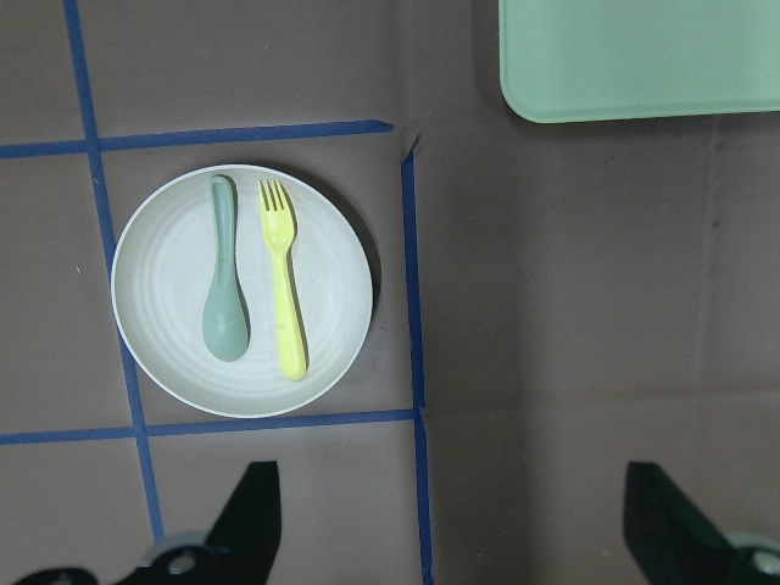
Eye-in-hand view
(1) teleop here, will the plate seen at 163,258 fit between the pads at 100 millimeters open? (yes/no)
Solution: No
